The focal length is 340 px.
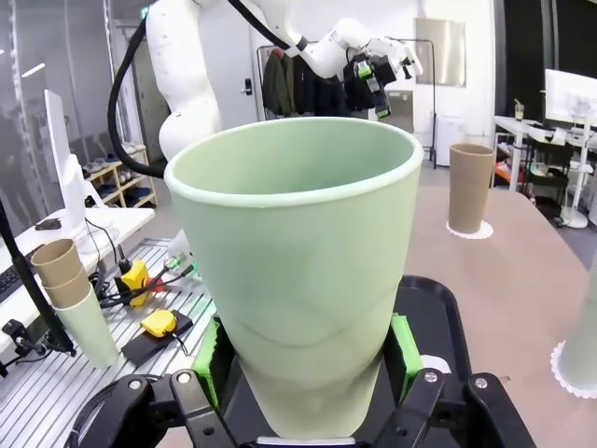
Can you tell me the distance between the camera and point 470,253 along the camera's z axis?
20.91 inches

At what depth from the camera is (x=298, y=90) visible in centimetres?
338.0

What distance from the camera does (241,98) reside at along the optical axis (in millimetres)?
3847

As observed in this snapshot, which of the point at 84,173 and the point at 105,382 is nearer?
the point at 105,382

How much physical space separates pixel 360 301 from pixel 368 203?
3.3 centimetres

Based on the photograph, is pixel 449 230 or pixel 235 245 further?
pixel 449 230

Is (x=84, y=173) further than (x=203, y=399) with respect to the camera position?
Yes

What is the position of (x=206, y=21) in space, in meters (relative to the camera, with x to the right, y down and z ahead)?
(-1.155, -2.591, 3.464)

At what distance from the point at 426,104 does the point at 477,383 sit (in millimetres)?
3911

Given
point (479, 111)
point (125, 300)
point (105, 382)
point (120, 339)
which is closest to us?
point (105, 382)

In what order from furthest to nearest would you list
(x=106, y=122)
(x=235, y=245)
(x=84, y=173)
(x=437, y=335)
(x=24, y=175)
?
1. (x=106, y=122)
2. (x=84, y=173)
3. (x=24, y=175)
4. (x=437, y=335)
5. (x=235, y=245)

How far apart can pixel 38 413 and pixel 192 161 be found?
648 mm

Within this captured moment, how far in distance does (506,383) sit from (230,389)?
302mm

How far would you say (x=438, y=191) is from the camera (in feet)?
2.559

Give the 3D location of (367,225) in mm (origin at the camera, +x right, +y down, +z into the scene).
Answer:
(17, -2, 84)

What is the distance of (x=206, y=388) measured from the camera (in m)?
0.116

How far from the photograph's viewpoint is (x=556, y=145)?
2011 millimetres

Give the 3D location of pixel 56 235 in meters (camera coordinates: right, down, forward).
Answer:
(-0.867, 0.008, 0.978)

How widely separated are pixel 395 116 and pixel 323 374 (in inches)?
153.65

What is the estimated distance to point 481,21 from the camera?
2.808 metres

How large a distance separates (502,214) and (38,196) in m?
2.935

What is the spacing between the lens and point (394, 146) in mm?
115

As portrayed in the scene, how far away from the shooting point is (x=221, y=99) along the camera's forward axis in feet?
12.804
